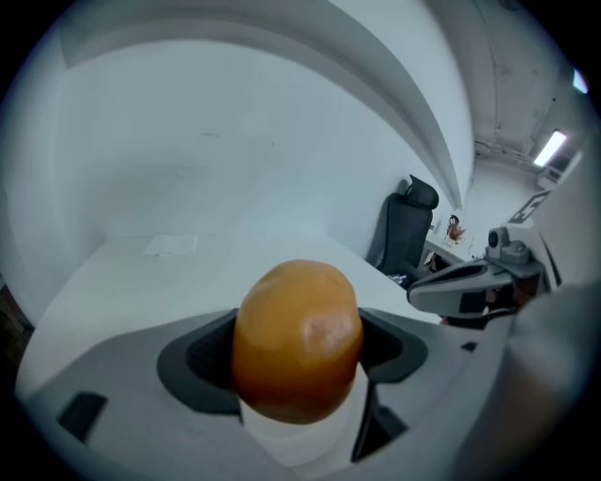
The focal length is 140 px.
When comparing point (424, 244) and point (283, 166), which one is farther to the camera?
point (424, 244)

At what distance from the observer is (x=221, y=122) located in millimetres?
273

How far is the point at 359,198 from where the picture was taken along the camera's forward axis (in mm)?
612

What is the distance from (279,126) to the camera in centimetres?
34.1

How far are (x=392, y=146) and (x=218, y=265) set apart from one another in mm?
878

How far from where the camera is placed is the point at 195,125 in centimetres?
24.7

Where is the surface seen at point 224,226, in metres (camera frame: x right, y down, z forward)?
(-0.231, -0.042, 0.404)

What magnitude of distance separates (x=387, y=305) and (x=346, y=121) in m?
0.60

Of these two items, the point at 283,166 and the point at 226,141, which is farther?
the point at 283,166

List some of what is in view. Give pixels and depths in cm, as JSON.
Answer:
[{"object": "food", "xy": [298, 338], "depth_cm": 5.7}]

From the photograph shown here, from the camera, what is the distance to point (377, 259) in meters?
0.97

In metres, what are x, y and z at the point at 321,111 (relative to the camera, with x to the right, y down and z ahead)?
(0.070, -0.422, 0.364)

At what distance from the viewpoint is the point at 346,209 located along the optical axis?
1.993ft

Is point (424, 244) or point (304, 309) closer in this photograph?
point (304, 309)

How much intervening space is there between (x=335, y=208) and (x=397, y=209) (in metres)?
0.44

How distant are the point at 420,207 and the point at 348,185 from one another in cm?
61.5

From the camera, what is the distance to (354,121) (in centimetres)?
42.6

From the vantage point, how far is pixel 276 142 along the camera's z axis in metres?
0.36
